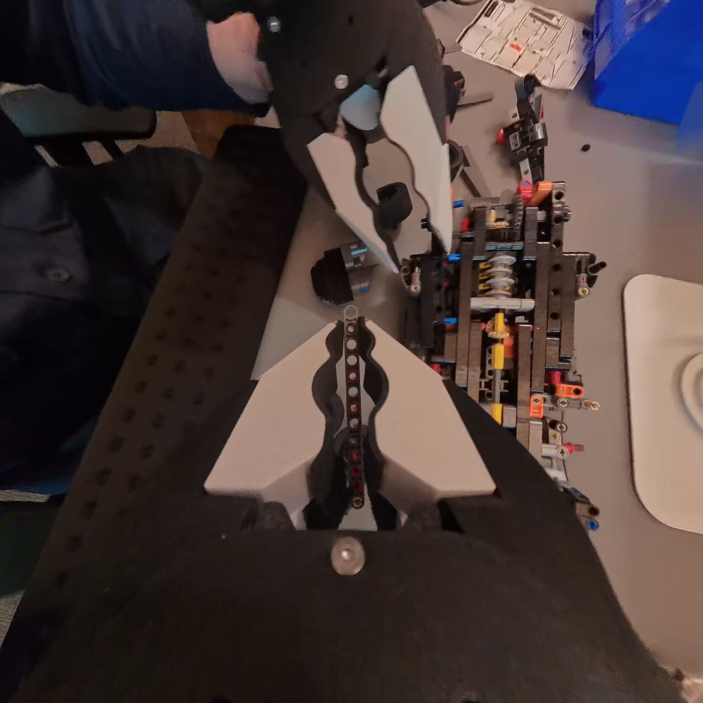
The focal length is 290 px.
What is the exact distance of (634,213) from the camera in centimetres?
31.7

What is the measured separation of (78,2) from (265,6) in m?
0.191

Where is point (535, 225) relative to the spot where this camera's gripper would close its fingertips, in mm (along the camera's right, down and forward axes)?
(121, -68, 43)

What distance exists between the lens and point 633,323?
27.7cm

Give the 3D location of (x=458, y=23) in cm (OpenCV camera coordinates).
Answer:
(14.4, -43.9, 39.4)

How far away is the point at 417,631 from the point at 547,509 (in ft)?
0.121

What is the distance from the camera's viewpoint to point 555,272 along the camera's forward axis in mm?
193

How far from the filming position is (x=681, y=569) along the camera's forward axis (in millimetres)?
223

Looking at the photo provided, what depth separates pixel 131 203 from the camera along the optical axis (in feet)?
1.238

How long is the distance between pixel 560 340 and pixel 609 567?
182mm

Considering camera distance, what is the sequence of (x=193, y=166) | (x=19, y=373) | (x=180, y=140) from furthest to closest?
(x=180, y=140), (x=193, y=166), (x=19, y=373)

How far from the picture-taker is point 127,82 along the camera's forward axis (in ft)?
0.837

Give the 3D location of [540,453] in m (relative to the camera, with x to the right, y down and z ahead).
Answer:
(0.118, 0.064, 0.184)

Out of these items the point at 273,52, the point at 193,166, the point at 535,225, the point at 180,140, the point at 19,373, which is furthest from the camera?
the point at 180,140

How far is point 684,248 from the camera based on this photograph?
0.306 m

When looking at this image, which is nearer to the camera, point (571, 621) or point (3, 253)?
point (571, 621)

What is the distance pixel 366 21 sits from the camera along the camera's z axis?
0.145m

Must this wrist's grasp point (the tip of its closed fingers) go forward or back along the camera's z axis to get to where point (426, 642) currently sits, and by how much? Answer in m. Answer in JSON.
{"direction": "back", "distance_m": 0.112}

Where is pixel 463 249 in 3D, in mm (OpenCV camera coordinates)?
(78, -70, 204)

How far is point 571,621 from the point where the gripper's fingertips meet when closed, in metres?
0.126

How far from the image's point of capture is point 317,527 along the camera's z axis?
0.700ft

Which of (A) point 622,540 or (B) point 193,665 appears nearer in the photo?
(B) point 193,665

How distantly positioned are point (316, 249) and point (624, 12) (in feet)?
1.440

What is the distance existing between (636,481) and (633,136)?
0.391 m

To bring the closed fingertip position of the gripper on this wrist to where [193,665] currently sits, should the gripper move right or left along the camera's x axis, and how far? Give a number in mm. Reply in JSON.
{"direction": "left", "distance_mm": 21}

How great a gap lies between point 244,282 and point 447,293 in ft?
0.550

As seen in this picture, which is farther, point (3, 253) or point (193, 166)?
point (193, 166)
